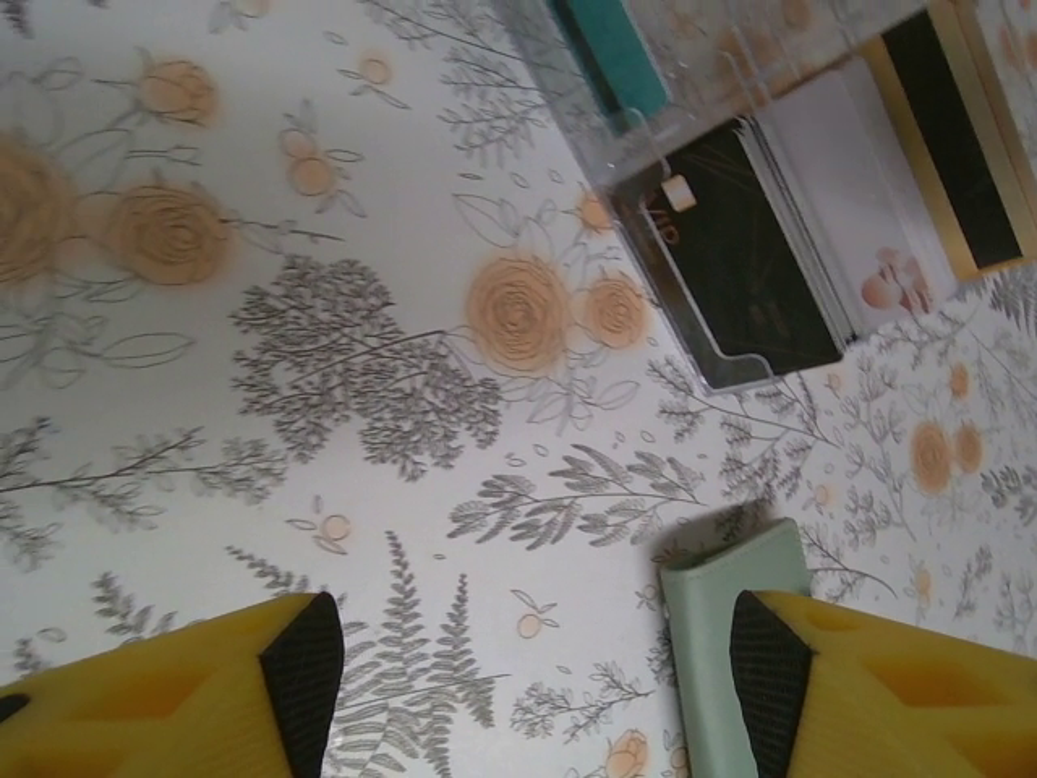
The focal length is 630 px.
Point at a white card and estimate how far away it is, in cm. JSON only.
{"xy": [851, 195], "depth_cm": 21.2}
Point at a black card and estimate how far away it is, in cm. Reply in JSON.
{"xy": [738, 243], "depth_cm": 21.8}
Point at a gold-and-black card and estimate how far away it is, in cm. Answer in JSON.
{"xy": [948, 136], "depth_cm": 19.9}
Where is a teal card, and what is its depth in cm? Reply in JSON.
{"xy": [608, 55], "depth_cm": 21.1}
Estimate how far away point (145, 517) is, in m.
0.157
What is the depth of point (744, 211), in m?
0.212
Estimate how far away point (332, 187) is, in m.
0.188
